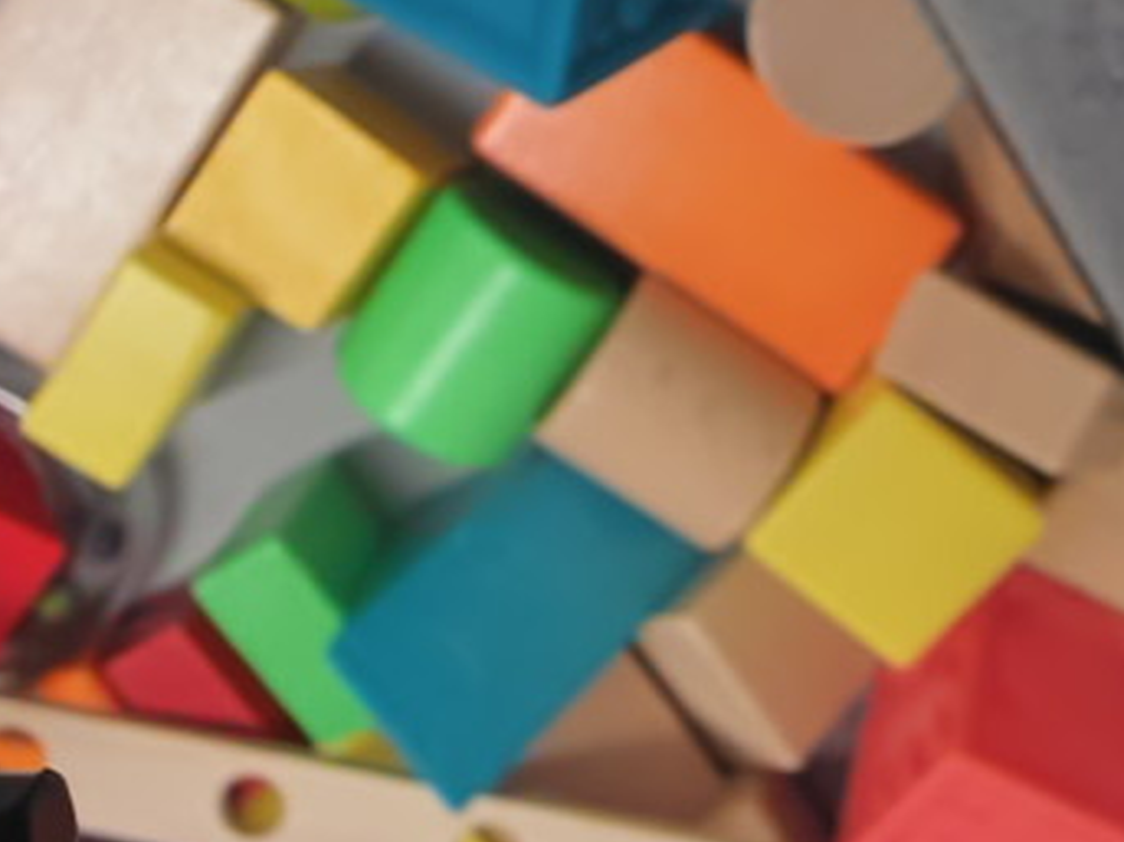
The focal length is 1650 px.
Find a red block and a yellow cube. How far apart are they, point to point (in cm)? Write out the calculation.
Red block: pixel (1024, 774), depth ≈ 32.0 cm
Yellow cube: pixel (899, 525), depth ≈ 33.2 cm
Difference across the image ≈ 5.2 cm
Depth difference = 33.2 − 32.0 = 1.2 cm
Straight-line distance = √(difference across the image² + depth difference²) = √(5.2² + 1.2²) = 5.3 cm
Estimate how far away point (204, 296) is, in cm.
31.5
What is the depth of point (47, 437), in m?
0.32
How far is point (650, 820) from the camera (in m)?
0.35
